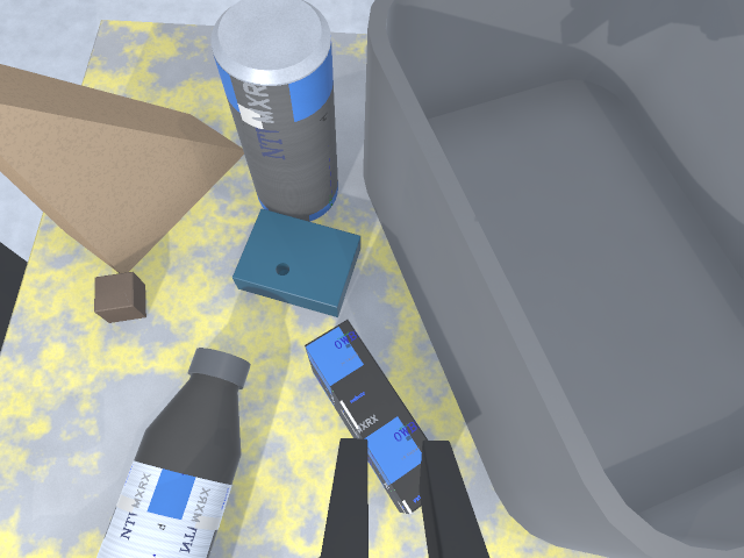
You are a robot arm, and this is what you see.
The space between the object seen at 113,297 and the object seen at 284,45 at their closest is 8.6 centimeters.
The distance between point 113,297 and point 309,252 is 11.3 centimeters.
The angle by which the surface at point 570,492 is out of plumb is 0 degrees.
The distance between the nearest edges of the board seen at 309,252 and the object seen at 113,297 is 5.5 centimeters.
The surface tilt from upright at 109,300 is 90 degrees.
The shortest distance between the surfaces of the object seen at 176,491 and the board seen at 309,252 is 4.6 centimeters.
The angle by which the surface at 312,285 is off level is 0 degrees.
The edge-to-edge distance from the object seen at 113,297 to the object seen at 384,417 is 10.6 centimeters.
